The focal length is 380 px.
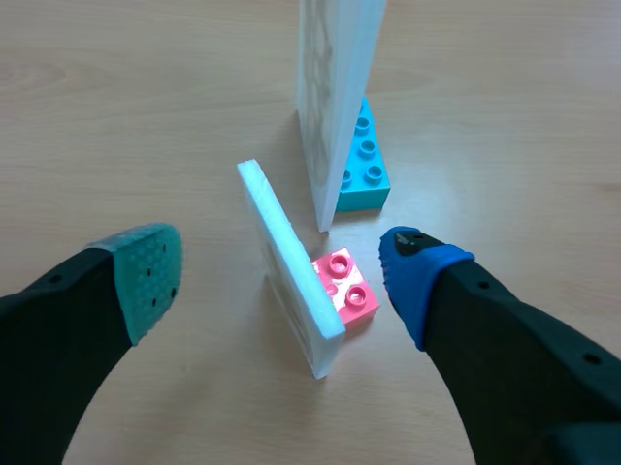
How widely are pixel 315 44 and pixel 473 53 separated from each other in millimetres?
190

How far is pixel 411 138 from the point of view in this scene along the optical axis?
0.24 meters

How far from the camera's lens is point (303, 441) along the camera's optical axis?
16.5 cm

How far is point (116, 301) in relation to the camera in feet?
0.34

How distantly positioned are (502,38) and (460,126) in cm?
10.4

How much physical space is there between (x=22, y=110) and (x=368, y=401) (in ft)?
0.87

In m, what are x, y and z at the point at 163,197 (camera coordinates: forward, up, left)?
(0.214, 0.019, 0.087)

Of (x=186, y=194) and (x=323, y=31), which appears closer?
(x=323, y=31)

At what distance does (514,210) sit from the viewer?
223mm

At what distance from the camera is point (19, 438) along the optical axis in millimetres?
73

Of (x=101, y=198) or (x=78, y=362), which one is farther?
(x=101, y=198)

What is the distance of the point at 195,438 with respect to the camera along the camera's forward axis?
0.534 feet

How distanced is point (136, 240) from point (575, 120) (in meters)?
0.28

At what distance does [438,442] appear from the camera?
0.17 m

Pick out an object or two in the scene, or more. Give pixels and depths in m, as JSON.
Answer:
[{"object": "cyan brick", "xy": [361, 161], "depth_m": 0.200}, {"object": "pinkish-red brick", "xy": [344, 290], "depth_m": 0.179}]

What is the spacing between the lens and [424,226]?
21.5 centimetres

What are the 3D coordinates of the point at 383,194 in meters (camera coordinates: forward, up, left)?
(0.201, 0.019, -0.035)

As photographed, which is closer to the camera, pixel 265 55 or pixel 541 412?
pixel 541 412
